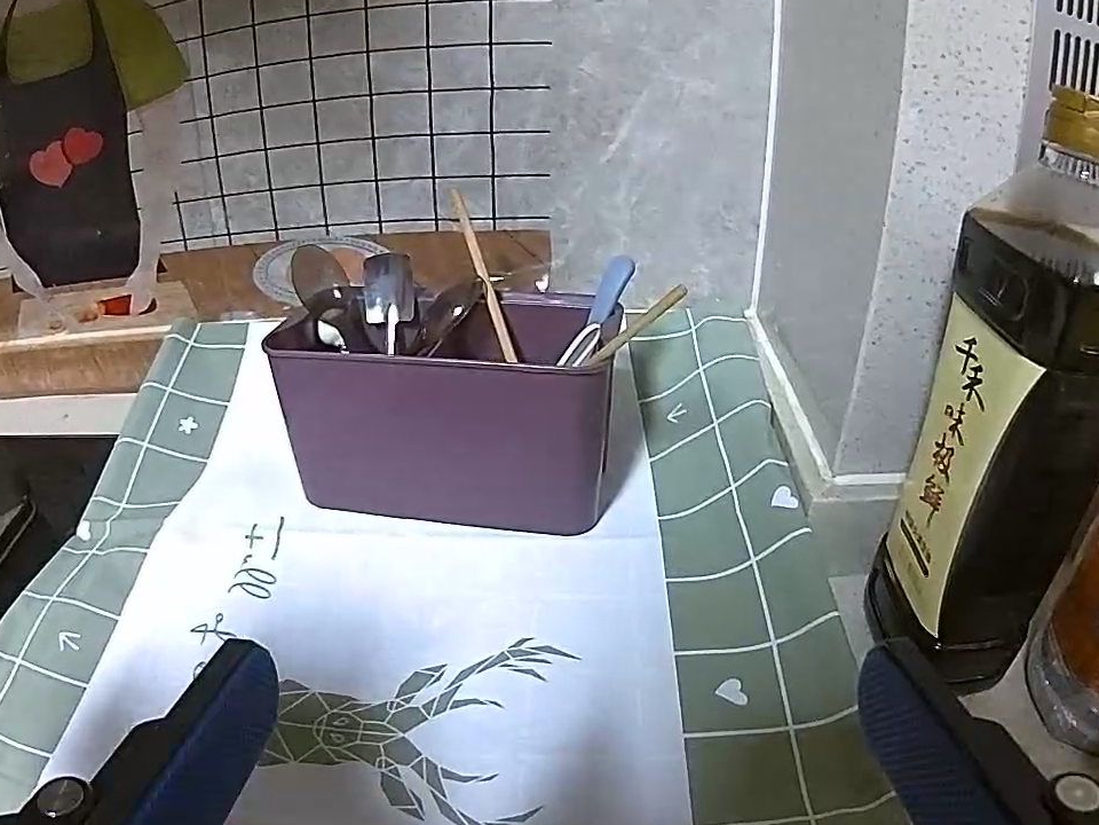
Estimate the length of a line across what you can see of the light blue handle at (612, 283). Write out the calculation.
Actual size ≈ 4.2 cm
Edges: (593, 322), (626, 256)
Size in pixels = √((626 - 593)² + (322 - 256)²) = 74 px
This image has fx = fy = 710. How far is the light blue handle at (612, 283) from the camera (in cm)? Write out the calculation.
Depth = focal length · actual size / size in pixels = 710 · 4.2 / 74 = 40.3 cm
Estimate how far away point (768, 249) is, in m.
0.46
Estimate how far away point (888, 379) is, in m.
0.31
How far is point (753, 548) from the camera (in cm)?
35.3
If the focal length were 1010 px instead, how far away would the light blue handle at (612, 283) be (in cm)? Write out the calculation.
Depth = focal length · actual size / size in pixels = 1010 · 4.2 / 74 = 57.3 cm
